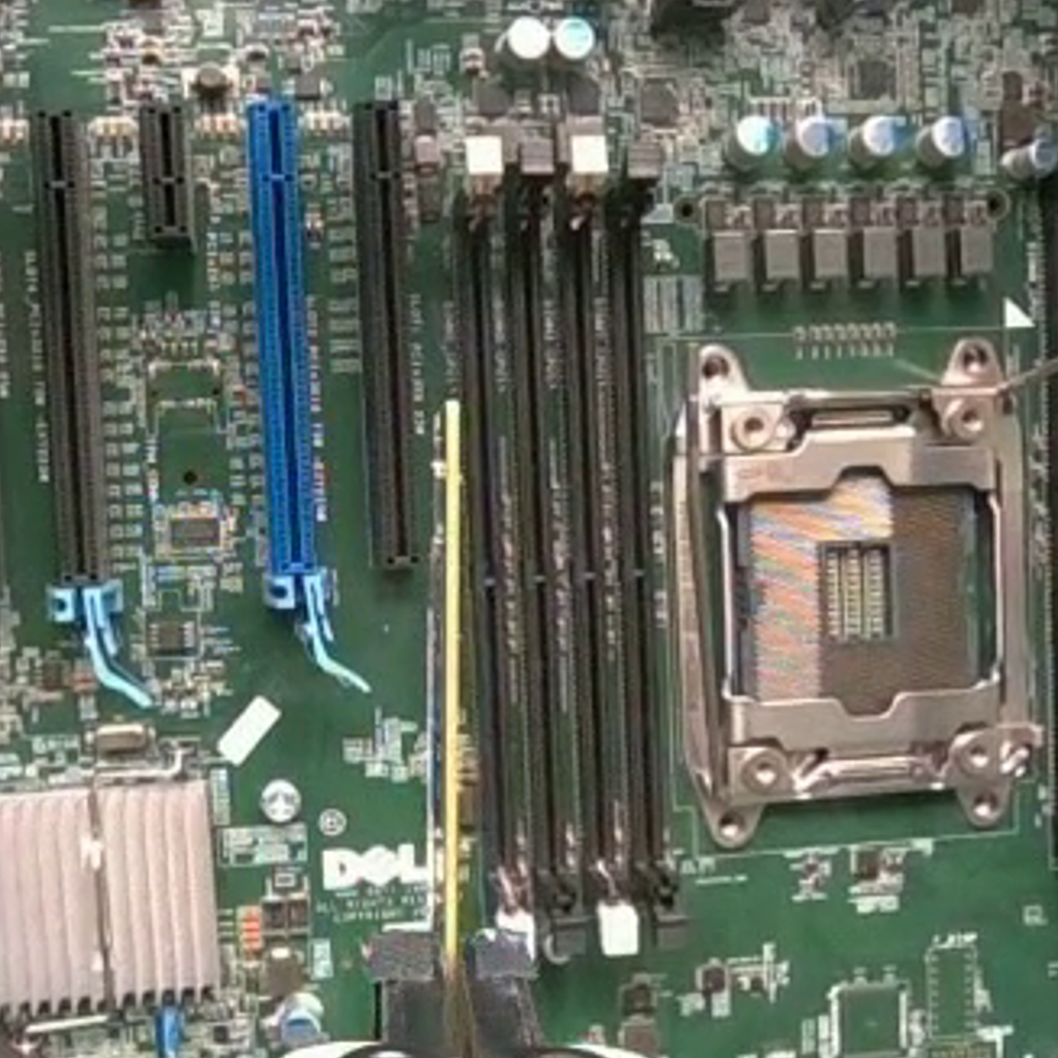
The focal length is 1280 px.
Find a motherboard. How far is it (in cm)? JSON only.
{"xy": [651, 234], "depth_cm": 25.7}
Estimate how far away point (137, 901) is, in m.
0.25
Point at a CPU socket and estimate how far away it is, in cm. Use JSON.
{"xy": [846, 522], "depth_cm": 26.1}
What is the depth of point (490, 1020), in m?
0.13
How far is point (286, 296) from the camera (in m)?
0.25
